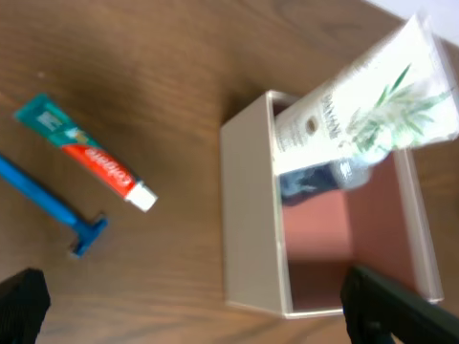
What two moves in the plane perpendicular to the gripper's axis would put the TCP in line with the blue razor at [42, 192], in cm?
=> Left by 12.2 centimeters; down by 5.9 centimeters.
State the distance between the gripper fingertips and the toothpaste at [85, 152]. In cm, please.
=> Approx. 21.5 centimeters.
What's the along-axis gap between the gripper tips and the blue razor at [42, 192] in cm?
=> Approx. 15.7 centimeters.
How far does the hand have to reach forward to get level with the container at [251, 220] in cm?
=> Approx. 16.4 centimeters.
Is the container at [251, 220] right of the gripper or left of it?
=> Right.
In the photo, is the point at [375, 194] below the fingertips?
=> No.
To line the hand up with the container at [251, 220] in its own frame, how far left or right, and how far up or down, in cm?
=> Right by 5.8 centimeters; down by 9.1 centimeters.
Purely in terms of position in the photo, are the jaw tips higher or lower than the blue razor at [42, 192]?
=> Lower.
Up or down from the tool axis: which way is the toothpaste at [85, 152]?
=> Down.
